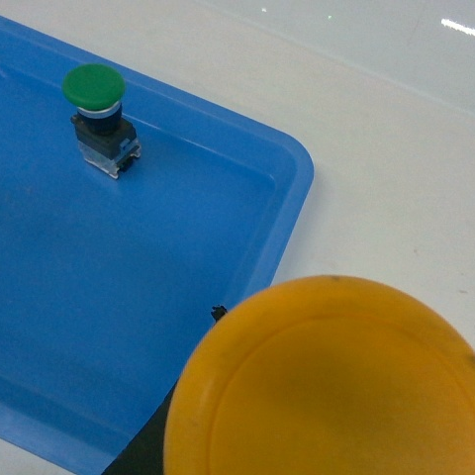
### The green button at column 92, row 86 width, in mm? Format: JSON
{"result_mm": 37}

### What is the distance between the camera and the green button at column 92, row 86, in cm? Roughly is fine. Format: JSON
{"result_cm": 24}

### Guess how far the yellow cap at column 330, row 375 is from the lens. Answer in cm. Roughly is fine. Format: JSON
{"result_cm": 7}

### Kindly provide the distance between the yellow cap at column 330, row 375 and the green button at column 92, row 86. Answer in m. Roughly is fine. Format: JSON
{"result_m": 0.24}

